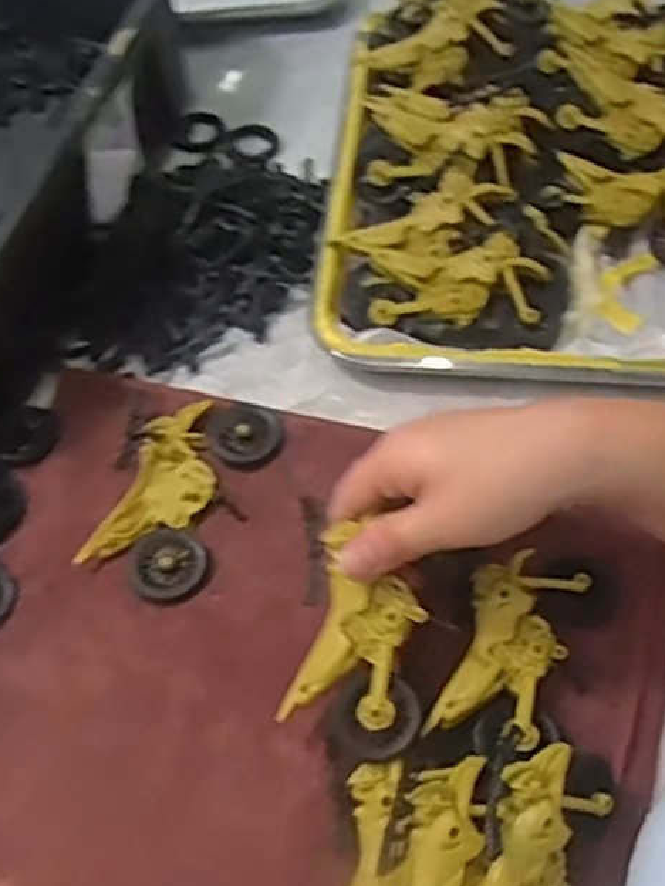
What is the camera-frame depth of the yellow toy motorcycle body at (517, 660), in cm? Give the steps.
Opposite edges: (517, 552), (459, 724)
Physical size across the view ≈ 8.4 cm
Size in pixels = √((517 − 459)² + (724 − 552)²) = 182 px
Focal length ≈ 920 px
Depth = focal length × physical size / size in pixels = 920 × 8.4 / 182 = 42.5 cm
